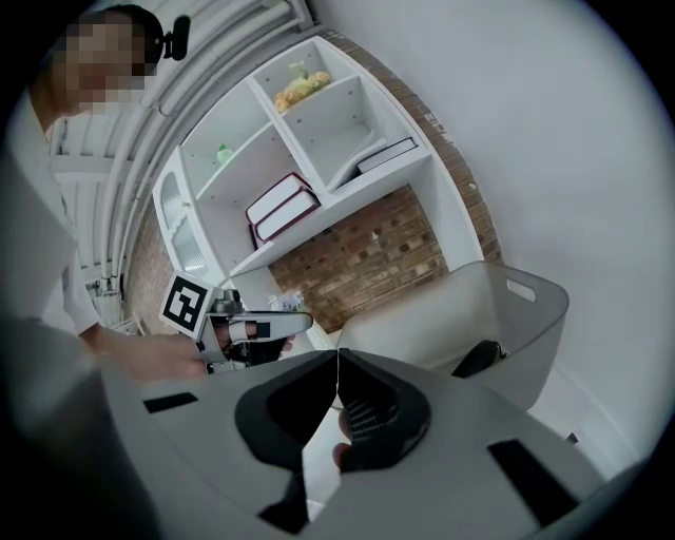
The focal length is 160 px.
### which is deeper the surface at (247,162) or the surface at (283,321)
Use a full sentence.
Comparing the surface at (247,162) with the surface at (283,321), the object at greater depth is the surface at (247,162).

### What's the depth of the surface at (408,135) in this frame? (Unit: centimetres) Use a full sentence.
The distance between the lens and the surface at (408,135) is 30.9 centimetres.

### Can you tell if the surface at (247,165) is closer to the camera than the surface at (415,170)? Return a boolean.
false

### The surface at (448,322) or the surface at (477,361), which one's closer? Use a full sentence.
The surface at (477,361) and the surface at (448,322) differ in depth, and the closer of them is the surface at (477,361).

